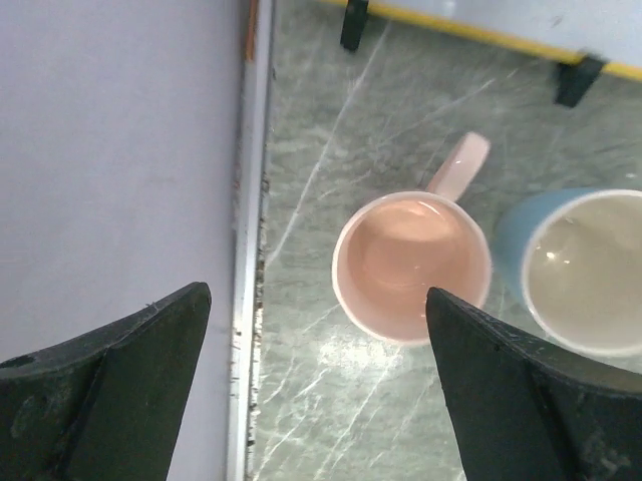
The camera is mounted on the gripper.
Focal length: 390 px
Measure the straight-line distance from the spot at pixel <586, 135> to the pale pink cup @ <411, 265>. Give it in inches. 5.9 inches
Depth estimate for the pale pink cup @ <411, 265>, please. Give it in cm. 30.3 centimetres
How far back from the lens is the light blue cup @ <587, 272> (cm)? 26.6 centimetres
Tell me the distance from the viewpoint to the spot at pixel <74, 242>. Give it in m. 0.170 metres
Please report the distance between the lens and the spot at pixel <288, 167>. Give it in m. 0.310 metres
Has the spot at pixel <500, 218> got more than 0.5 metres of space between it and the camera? no
